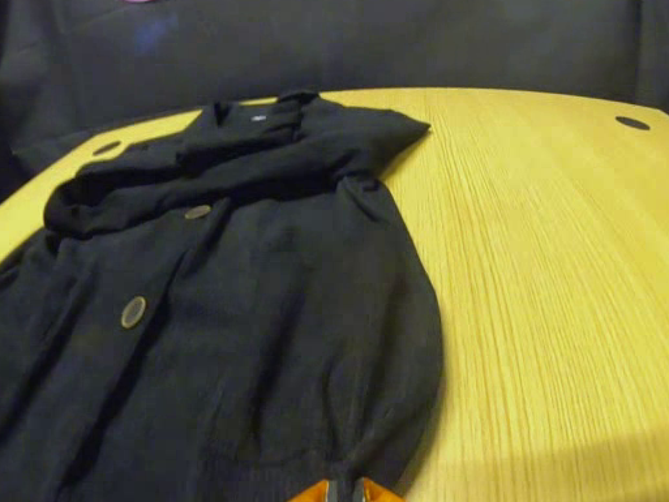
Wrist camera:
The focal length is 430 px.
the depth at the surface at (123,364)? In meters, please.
0.220 metres.
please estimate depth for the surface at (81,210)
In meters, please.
0.375 metres.
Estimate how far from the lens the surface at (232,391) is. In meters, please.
0.188 metres.
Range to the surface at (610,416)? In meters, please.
0.165 metres.
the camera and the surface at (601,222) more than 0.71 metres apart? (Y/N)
N.
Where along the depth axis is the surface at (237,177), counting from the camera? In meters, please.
0.362 metres.
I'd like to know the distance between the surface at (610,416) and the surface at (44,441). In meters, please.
0.307 metres.
